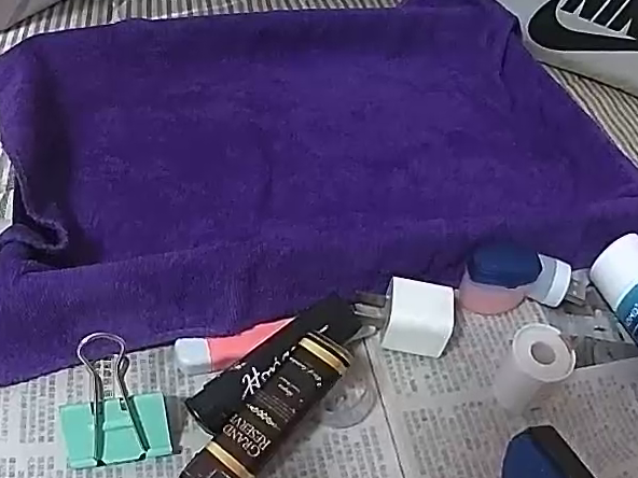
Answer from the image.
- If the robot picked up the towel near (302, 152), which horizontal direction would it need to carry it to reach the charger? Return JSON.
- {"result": "right"}
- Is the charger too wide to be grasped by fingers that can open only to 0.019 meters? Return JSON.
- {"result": true}
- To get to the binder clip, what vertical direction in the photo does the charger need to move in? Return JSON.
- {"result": "down"}
